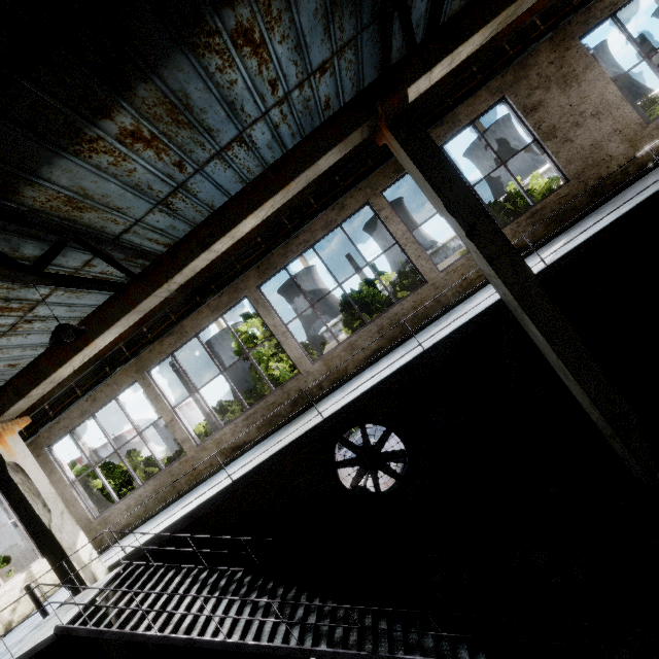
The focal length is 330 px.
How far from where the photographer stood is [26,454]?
6.94 metres

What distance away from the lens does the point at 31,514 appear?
6539mm

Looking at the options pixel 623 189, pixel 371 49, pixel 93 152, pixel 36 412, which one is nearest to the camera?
pixel 93 152

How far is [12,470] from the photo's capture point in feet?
21.8

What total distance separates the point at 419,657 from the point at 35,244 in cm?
869

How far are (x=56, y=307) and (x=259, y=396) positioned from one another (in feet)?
63.8

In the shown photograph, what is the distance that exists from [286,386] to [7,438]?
5.95 m

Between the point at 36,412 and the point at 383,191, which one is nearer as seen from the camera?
the point at 383,191

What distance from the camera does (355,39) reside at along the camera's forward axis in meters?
6.24

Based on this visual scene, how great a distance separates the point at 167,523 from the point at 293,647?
4.01 m

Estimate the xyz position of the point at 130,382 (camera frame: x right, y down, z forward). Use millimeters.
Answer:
(-5763, 1534, 9531)

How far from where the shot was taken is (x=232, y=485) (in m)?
6.61

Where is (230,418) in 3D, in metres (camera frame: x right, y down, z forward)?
(-21.00, 18.82, 69.62)

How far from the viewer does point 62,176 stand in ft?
16.5

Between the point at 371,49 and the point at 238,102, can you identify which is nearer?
the point at 238,102

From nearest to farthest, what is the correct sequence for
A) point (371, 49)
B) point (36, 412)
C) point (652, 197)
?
point (652, 197) < point (371, 49) < point (36, 412)

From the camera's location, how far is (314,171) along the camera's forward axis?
5.84 meters

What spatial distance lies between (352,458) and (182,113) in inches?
330

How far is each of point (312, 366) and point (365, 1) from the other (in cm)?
742

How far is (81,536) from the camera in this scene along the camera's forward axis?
271 inches

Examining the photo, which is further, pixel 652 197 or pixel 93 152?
pixel 652 197

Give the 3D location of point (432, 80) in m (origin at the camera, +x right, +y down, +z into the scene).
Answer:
(1.78, -4.28, 5.67)

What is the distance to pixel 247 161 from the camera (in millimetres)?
7340
